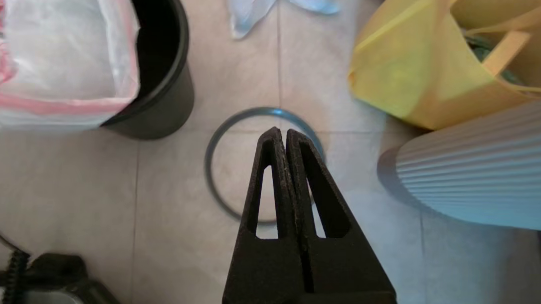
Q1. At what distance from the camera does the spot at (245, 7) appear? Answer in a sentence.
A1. Measured from the camera, the spot at (245, 7) is 0.657 m away.

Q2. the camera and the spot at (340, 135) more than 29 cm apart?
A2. Yes.

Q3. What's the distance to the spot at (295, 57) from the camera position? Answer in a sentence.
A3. From the viewpoint of this photo, the spot at (295, 57) is 0.713 m away.

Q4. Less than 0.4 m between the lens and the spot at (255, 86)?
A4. No.

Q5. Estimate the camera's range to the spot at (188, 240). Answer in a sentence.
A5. Looking through the camera, the spot at (188, 240) is about 0.647 m away.

